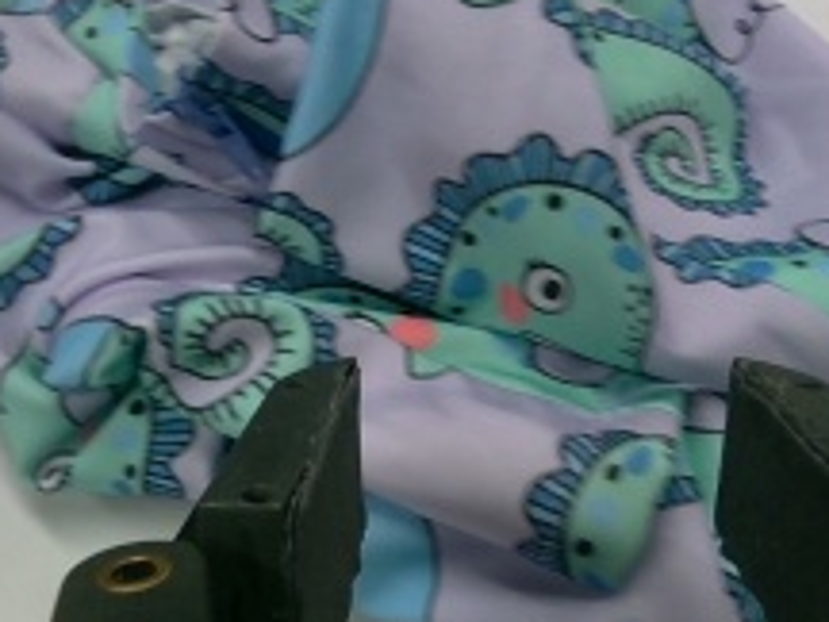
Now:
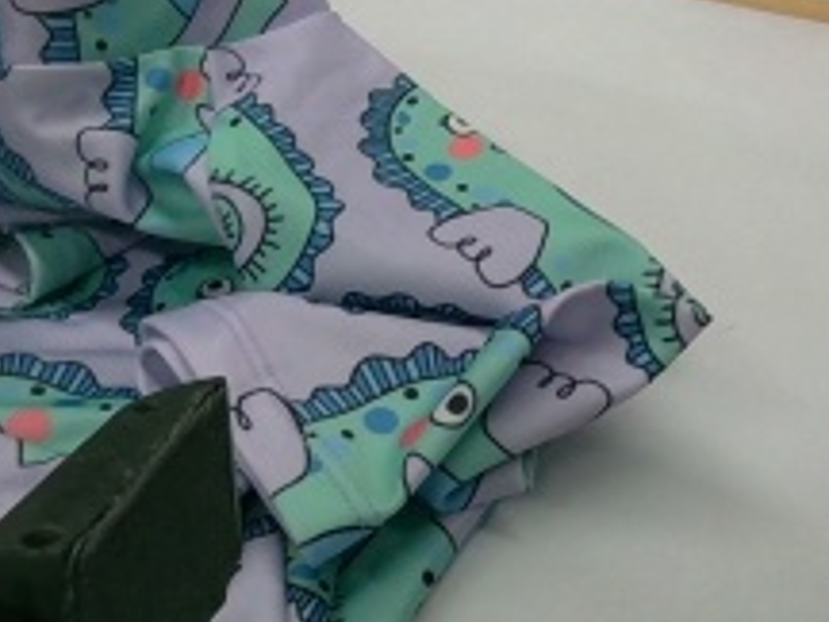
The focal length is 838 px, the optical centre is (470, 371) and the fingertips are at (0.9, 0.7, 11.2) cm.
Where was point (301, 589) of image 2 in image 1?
[733, 577]
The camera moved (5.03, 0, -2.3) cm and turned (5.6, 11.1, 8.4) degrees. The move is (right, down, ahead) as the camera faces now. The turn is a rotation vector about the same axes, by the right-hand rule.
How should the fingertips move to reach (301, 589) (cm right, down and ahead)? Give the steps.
Same point in image 1: (733, 577)
Lens distortion: small
Without the rotation = (733, 577) rotated by (-5.6, -11.1, -8.4) degrees = (600, 626)
Shift in x = 600 − 301 = 299 px
Pixels from centre = 600 − 470 = 130 px
Depth = (focal length × move right − pixels from centre × move ahead) / shift = (838 × 5.03 − 130 × (-2.3)) / 299 = (4215.14 − (-299)) / 299 = 4514.14 / 299 = 15.1 cm
Right of the camera = (x − centre x) × depth / focal length = (301 − 470) × 15.1 / 838 = -3.0 cm
Down from the camera = (y − centre y) × depth / focal length = (589 − 371) × 15.1 / 838 = 3.9 cm
Offset = (right, down, depth) − fingertips = (-3.0, 3.9, 15.1) − (0.9, 0.7, 11.2) = (-3.9, 3.2, 3.9) cm
Between the fingers? no
